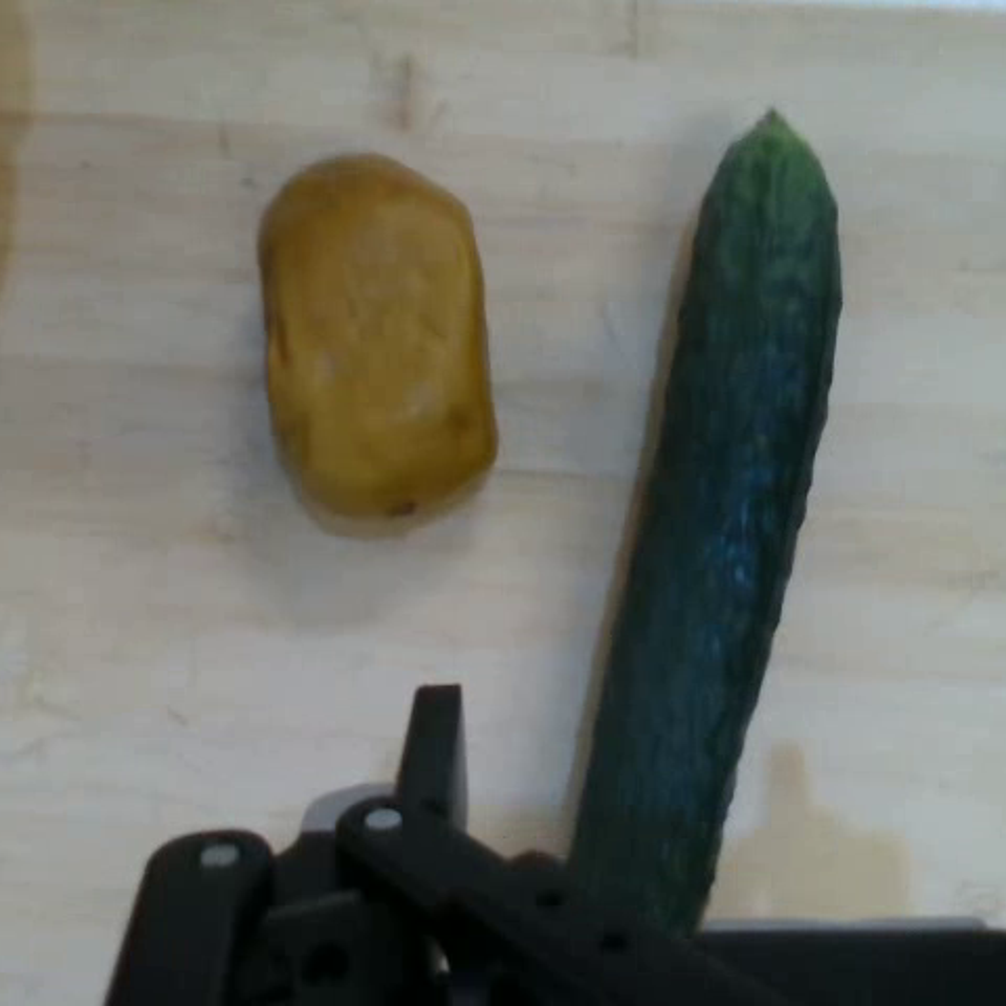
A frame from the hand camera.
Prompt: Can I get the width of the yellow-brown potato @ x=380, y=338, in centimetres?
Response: Looks like 5.2 cm.

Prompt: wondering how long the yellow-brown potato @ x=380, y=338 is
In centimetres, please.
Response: I'd say 8.9 cm.

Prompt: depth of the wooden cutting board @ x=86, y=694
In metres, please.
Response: Depth: 0.336 m.

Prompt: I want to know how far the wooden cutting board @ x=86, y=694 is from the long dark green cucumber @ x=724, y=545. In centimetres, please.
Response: 17.1 cm

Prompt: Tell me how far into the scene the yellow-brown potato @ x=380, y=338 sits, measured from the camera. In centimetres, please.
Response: It's 29.7 cm away.

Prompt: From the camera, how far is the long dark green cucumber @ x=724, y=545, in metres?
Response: I'd say 0.298 m.

